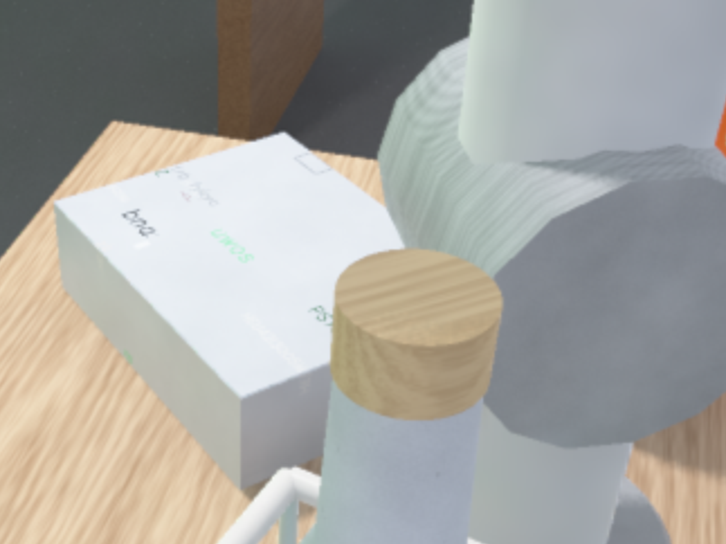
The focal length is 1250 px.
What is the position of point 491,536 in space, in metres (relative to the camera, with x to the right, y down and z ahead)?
(0.050, 0.105, 0.497)

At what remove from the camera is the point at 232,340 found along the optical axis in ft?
1.98

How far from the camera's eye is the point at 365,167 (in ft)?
2.86

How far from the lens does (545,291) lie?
1.308 feet

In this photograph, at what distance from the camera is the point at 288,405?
592 mm

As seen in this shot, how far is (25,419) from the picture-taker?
2.083ft

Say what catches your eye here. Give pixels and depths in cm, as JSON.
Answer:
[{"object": "box", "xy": [225, 291], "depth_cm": 63.8}]

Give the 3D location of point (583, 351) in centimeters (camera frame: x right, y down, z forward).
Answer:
(7.1, 2.6, 41.7)

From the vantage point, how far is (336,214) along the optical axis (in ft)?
2.31

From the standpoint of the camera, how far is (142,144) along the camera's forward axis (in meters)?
0.88

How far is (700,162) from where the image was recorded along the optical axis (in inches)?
15.63
